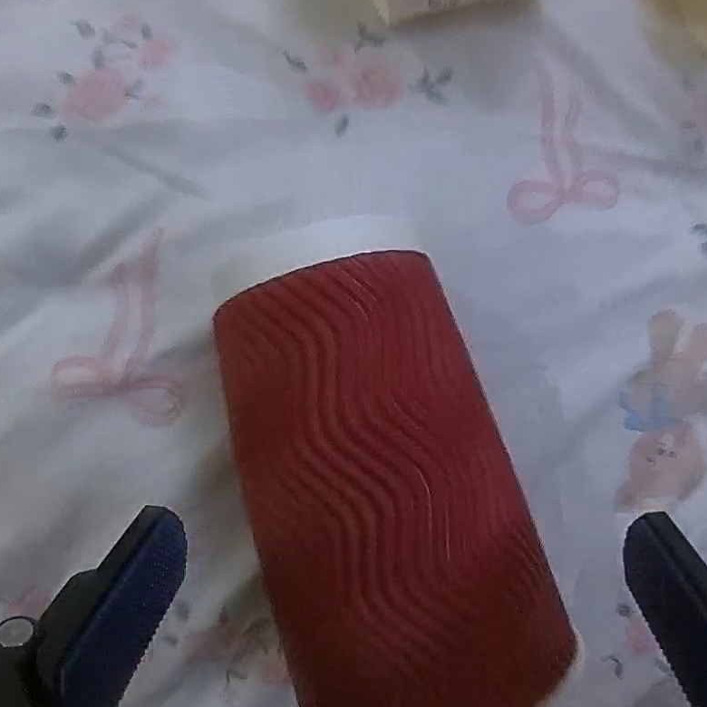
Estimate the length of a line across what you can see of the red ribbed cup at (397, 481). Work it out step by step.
Physical span ≈ 6.7 cm
Edge pixels: (251, 534), (504, 443)
Span in pixels = √((504 - 251)² + (534 - 443)²) = 269 px
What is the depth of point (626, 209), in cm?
19.3
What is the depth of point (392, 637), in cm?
11.3
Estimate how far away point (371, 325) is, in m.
0.127
